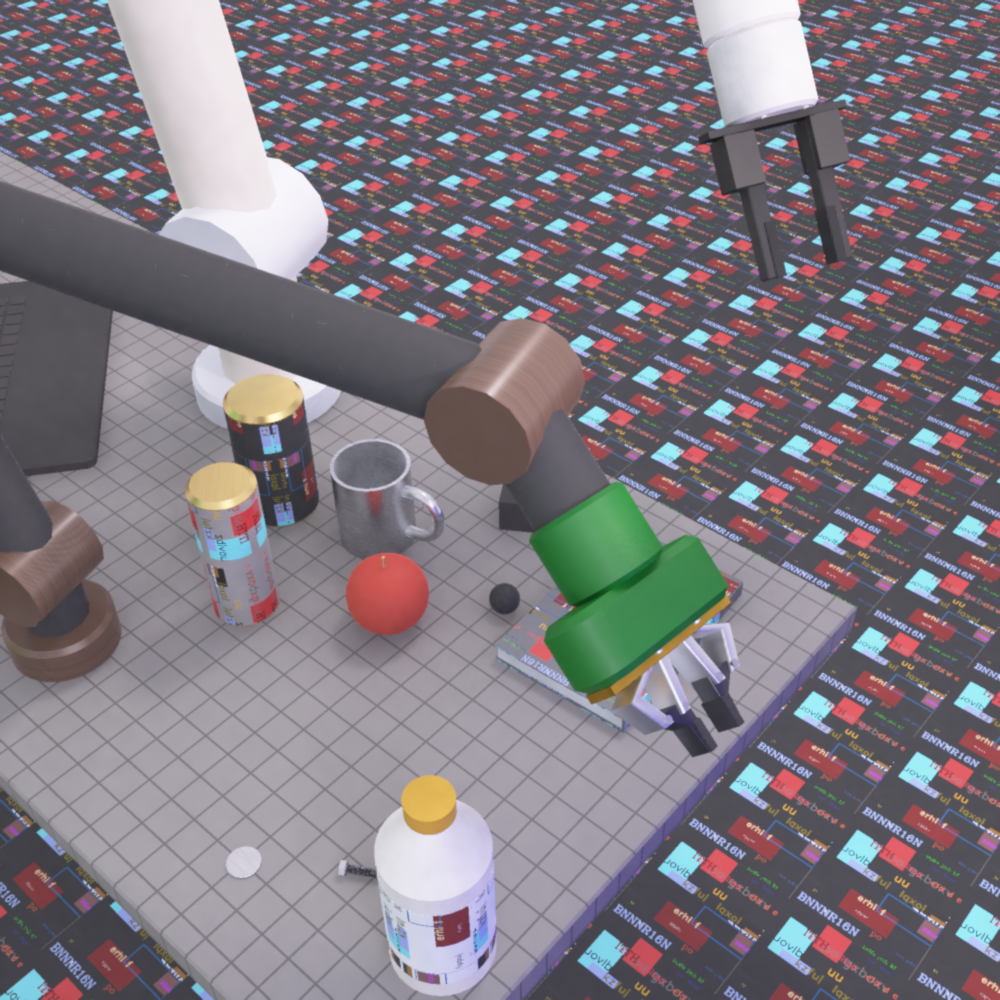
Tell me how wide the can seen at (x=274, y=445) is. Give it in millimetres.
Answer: 63mm
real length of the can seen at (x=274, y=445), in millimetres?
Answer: 133mm
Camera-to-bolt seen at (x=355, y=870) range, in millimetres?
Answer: 824mm
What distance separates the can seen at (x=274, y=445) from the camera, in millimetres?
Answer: 1017mm
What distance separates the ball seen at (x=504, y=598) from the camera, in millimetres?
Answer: 983mm
